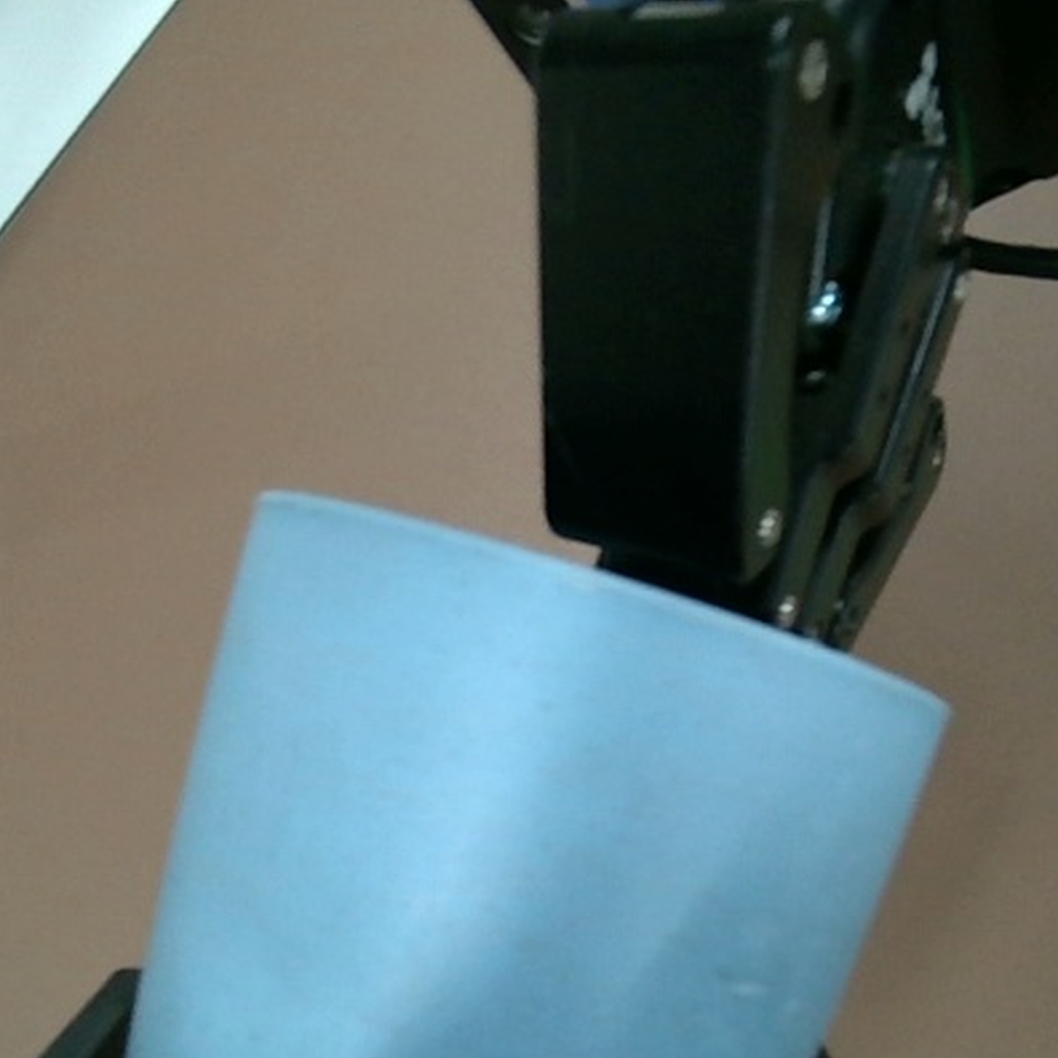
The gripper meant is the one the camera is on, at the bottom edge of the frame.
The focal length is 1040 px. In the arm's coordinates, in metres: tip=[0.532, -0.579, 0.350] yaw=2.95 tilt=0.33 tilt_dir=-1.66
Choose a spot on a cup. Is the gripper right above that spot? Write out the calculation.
Cup: pixel (506, 933)
Where the gripper would land: (448, 1041)
Offset right in the picture ≈ 0.014 m
Offset up in the picture ≈ 0.018 m
Picture right, in the arm's axes = (cos(yaw), sin(yaw)) = (cos(2.95), sin(2.95)) = (-0.982, 0.190)
Picture up, in the arm's axes = (-sin(yaw), cos(yaw)) = (-0.190, -0.982)
Move = offset right × picture right + offset up × picture up = 0.014 × (-0.982, 0.190) + 0.018 × (-0.190, -0.982) = (-0.017, -0.015) m
New position = tip + move = (0.532, -0.579) + (-0.017, -0.015) = (0.515, -0.594) m
Distance to move = √((-0.017)² + (-0.015)²) = 0.023 m
Lined up (within 0.02 m)? 0.023 ≥ 0.02, so no
